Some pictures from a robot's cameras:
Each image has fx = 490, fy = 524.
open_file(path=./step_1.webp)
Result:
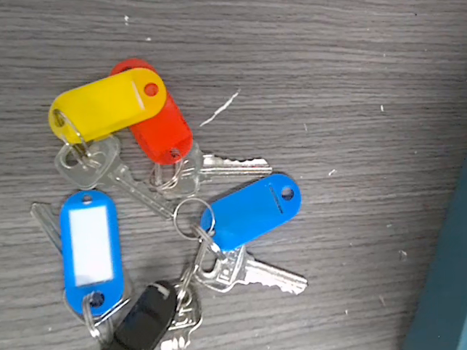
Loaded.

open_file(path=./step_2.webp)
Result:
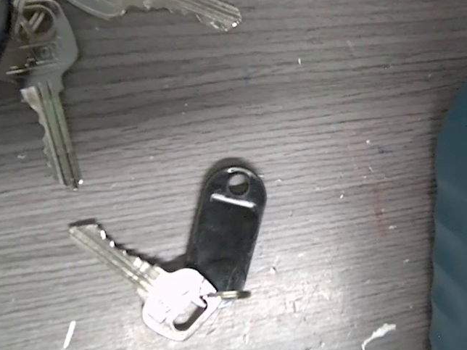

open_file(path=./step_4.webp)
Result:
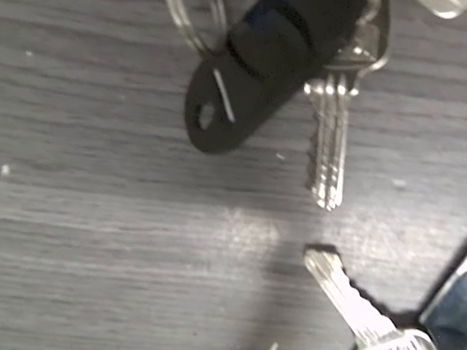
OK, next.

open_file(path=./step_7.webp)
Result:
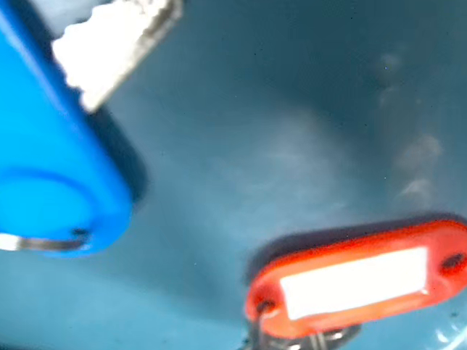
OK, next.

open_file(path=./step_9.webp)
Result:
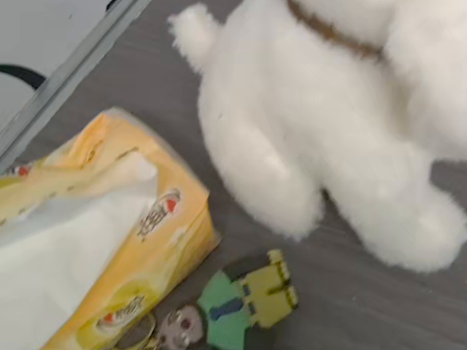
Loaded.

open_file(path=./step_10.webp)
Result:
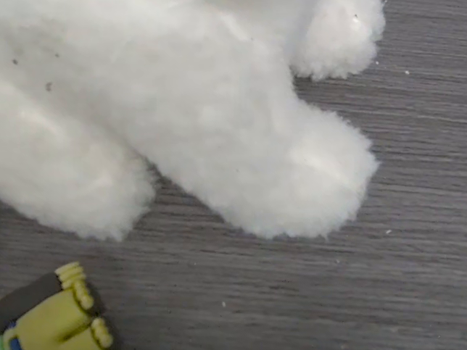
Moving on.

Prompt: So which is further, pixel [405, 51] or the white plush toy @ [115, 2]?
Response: Pixel [405, 51]

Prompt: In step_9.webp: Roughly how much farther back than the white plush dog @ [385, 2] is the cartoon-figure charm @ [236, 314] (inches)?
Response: 3.3 inches

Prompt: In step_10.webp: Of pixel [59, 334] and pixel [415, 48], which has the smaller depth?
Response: Pixel [59, 334]

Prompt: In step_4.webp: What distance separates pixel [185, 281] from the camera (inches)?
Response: 5.2 inches

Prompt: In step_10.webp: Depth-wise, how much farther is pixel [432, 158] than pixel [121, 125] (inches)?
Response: 2.2 inches

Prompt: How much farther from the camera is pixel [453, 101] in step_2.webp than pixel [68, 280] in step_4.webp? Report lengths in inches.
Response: 1.5 inches

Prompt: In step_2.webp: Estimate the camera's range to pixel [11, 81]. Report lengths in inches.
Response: 6.0 inches

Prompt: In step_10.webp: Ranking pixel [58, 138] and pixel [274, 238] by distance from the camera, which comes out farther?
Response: Pixel [274, 238]

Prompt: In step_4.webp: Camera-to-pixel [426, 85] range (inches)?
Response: 4.2 inches

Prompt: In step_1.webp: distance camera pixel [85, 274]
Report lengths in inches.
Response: 8.4 inches

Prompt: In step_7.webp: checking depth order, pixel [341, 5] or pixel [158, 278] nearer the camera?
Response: Pixel [341, 5]

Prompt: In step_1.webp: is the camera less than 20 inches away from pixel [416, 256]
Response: Yes

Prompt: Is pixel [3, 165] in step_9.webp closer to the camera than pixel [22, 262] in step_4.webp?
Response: No

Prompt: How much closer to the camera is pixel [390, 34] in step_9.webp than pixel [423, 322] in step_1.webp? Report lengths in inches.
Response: 2.1 inches

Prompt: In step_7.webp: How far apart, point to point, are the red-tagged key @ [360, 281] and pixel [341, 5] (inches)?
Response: 2.1 inches

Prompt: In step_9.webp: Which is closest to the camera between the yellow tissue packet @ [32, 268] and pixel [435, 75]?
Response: Pixel [435, 75]

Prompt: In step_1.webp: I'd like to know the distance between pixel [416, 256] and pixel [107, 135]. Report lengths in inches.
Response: 6.3 inches

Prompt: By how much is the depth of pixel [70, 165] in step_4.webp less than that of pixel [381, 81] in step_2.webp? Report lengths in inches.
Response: 1.8 inches

